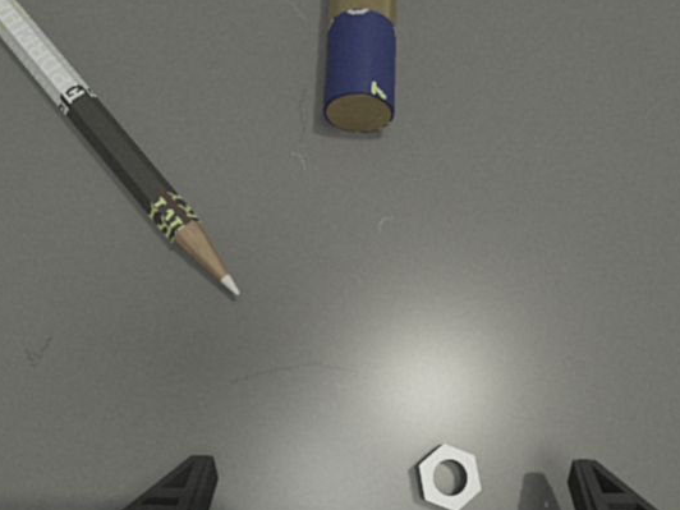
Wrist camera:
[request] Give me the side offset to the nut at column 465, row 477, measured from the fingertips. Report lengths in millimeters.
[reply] Should be 17 mm right.
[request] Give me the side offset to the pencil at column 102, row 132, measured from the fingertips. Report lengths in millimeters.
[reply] Should be 70 mm left.
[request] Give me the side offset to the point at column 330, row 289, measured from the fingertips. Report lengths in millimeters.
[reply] Should be 16 mm left.
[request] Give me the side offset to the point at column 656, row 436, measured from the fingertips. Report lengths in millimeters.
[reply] Should be 66 mm right.
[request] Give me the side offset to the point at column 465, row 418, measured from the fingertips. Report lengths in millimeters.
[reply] Should be 18 mm right.
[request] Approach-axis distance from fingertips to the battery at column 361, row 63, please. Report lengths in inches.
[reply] Estimated 2.6 in.
